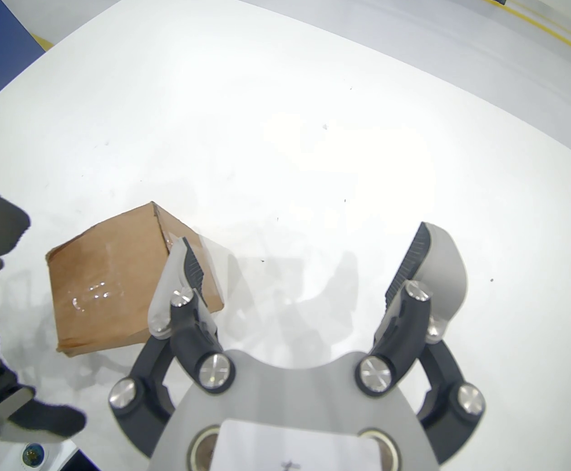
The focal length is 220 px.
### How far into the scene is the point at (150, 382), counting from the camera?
2.8 inches.

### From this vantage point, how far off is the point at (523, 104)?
44.9 inches.

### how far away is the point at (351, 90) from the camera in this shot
11.4 inches.

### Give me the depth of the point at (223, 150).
10.3 inches.

